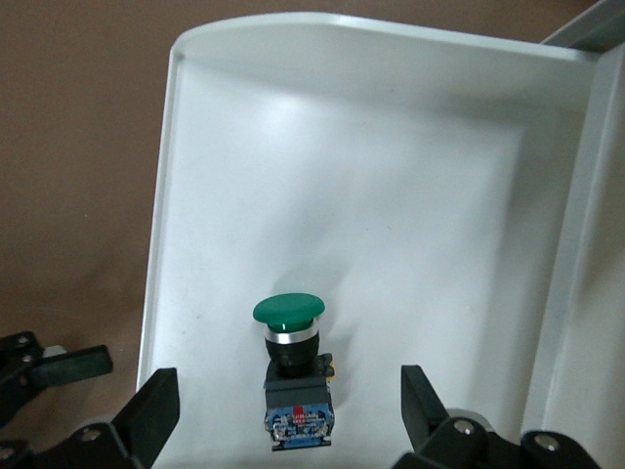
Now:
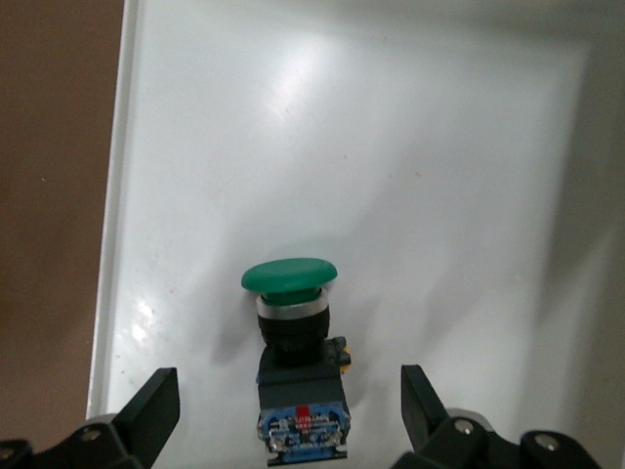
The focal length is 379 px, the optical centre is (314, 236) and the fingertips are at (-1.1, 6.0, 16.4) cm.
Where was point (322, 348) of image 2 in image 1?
[313, 363]
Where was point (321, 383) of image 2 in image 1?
[312, 390]
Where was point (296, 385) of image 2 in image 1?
[293, 391]
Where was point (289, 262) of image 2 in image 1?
[289, 298]
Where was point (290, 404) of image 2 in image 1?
[289, 405]
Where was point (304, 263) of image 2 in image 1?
[300, 299]
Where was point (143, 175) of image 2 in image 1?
[177, 228]
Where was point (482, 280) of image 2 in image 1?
[440, 309]
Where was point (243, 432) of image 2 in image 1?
[253, 425]
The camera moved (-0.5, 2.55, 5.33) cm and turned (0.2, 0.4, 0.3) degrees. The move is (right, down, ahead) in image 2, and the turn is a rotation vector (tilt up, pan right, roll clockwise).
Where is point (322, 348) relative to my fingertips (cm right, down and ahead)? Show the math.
Match in image 1: (313, 363)
Lens distortion: small, but the point shifts too little to triangulate reliably
Depth ≈ 16.2 cm
Right of the camera = (x - centre x) * depth / focal length = (322 - 314) * 16.2 / 379 = 0.3 cm
Down from the camera = (y - centre y) * depth / focal length = (348 - 236) * 16.2 / 379 = 4.8 cm
Offset = (right, down, depth) - fingertips = (0.3, 4.8, 16.2) - (-1.1, 6.0, 16.4) = (1.4, -1.2, -0.2) cm
Is that point where the fingertips would close? maybe
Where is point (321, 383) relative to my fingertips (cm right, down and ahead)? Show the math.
Match in image 1: (312, 390)
Lens distortion: small
Without the rotation = (312, 390) rotated by (-0.2, -0.4, -0.3) degrees = (310, 392)
Shift in x = 310 - 321 = -11 px
Pixels from centre = 310 - 314 = -4 px
Depth = (focal length * move right - pixels from centre * move ahead) / shift = (379 * (-0.5) - (-4) * 5.33) / (-11) = (-189.5 - (-21.32)) / (-11) = -168.18 / (-11) = 15.3 cm
Right of the camera = (x - centre x) * depth / focal length = (321 - 314) * 15.3 / 379 = 0.3 cm
Down from the camera = (y - centre y) * depth / focal length = (383 - 236) * 15.3 / 379 = 5.9 cm
Offset = (right, down, depth) - fingertips = (0.3, 5.9, 15.3) - (-1.1, 6.0, 16.4) = (1.4, -0.1, -1.1) cm
Is that point where the fingertips would close? yes
